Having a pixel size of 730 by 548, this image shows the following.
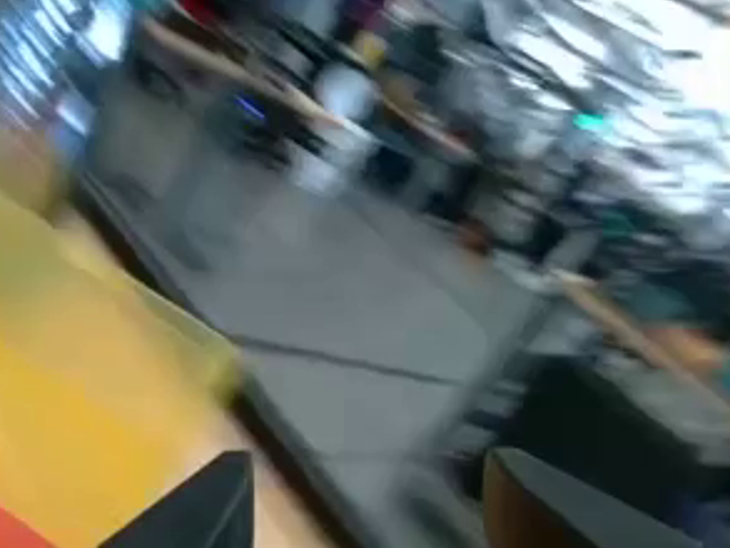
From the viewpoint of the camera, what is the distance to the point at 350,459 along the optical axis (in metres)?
2.489

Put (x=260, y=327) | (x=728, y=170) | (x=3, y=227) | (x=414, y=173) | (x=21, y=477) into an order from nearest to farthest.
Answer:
(x=21, y=477) → (x=3, y=227) → (x=260, y=327) → (x=728, y=170) → (x=414, y=173)

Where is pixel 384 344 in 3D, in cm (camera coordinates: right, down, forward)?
(8.0, 32.3, 361.9)

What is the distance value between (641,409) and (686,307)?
0.606 meters

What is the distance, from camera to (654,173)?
412.4cm

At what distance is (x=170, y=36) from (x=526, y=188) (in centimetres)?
250.2

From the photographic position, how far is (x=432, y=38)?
189.18 inches

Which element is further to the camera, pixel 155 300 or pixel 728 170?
pixel 728 170

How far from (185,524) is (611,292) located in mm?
2730

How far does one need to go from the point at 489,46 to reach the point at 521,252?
1.177 meters

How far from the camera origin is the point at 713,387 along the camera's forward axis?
236.8cm

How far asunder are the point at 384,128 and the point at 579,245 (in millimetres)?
1304

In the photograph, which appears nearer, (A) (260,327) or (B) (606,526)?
(B) (606,526)

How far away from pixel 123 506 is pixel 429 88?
461.2 centimetres

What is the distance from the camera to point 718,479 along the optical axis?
90.97 inches

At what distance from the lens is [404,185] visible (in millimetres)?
4829

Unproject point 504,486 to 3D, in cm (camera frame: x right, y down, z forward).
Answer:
(1.7, 2.6, 9.7)

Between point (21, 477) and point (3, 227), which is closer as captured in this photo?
point (21, 477)

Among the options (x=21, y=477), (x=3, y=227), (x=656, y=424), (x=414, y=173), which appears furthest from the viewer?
(x=414, y=173)

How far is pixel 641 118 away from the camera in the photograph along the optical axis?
4225 millimetres

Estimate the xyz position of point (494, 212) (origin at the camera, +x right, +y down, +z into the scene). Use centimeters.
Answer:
(71.1, -33.0, 466.6)

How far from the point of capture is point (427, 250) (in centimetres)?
483.1

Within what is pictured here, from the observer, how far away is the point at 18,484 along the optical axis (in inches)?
12.95
